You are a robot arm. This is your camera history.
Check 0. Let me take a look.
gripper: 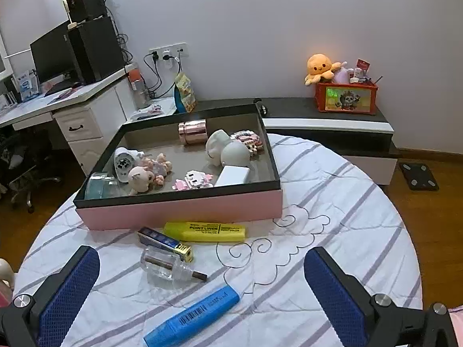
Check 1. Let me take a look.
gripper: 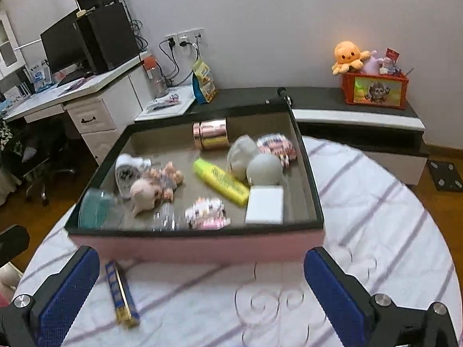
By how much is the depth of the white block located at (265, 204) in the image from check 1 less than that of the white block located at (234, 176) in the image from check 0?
8.3 centimetres

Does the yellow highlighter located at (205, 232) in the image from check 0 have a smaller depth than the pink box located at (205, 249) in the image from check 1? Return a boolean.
false

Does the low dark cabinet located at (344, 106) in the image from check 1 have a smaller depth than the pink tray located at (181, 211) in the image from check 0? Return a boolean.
false

